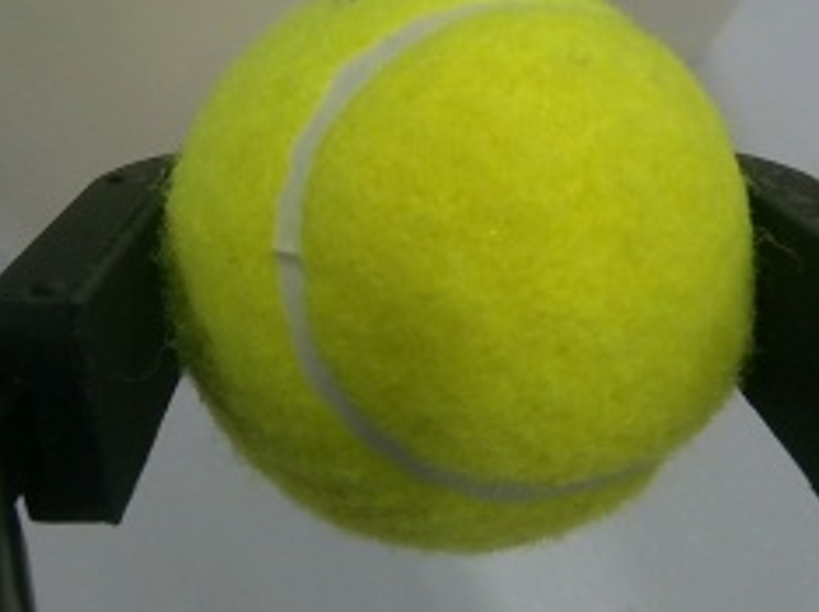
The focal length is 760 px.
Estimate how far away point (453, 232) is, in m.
0.070
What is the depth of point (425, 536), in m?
0.079
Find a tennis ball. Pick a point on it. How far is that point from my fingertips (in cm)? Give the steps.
Where the fingertips would meet: pixel (450, 264), depth ≈ 11.2 cm
Tennis ball: pixel (460, 236), depth ≈ 7.0 cm
Ahead = object depth - fingertip depth = 7.0 - 11.2 = -4.2 cm
Right of the fingertips ≈ -0.2 cm
Down from the fingertips ≈ -0.5 cm
Straight-line distance = √(ahead² + right² + down²) = √((-4.2)² + (-0.2)² + (-0.5)²) = 4.2 cm
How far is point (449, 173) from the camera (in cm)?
7.0
